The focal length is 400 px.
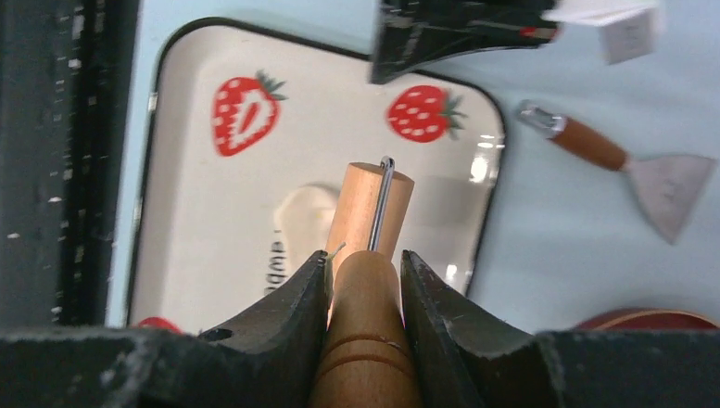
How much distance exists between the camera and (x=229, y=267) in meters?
0.315

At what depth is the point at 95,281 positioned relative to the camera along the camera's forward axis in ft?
1.034

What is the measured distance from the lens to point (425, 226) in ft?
1.101

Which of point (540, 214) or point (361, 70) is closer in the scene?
point (361, 70)

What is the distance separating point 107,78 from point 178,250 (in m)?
0.137

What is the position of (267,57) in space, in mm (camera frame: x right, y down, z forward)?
(-67, -106, 292)

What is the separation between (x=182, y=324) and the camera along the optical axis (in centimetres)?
31.5

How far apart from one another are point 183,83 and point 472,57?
8.70 inches

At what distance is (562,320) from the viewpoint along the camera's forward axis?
0.377 m

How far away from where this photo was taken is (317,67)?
29.9 cm

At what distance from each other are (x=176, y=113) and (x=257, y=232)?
0.341 feet

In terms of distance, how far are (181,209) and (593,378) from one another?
0.311 metres

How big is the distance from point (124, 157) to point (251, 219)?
0.101 metres

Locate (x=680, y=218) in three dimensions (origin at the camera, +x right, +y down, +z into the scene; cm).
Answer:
(31.3, 1.4, 37.9)

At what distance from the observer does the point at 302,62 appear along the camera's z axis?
296mm

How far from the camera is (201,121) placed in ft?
0.965

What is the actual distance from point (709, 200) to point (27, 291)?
1.968ft

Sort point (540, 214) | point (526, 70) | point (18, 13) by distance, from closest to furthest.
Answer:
point (18, 13)
point (526, 70)
point (540, 214)

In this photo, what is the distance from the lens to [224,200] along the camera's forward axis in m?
0.306

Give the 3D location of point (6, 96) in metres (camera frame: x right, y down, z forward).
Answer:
(-0.238, -0.072, 0.273)

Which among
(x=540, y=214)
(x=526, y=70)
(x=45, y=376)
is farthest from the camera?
(x=540, y=214)
